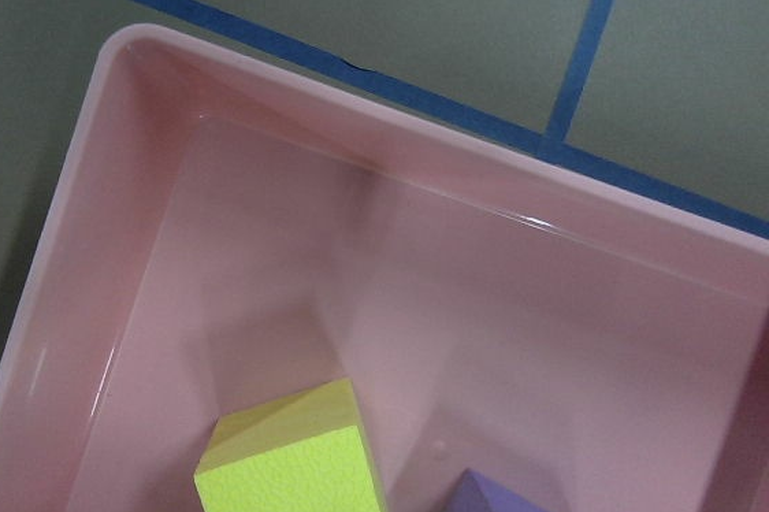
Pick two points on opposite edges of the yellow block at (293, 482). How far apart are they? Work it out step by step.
Physical size ≈ 6.3 cm
Edge pixels: (203, 508), (371, 460)
Apparent size = √((371 - 203)² + (508 - 460)²) = 175 px
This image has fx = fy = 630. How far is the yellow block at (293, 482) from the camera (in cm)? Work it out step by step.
Distance = focal length × physical size / apparent size = 630 × 6.3 / 175 = 22.7 cm
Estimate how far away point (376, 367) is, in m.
0.290
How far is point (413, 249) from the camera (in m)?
0.289
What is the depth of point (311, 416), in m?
0.251
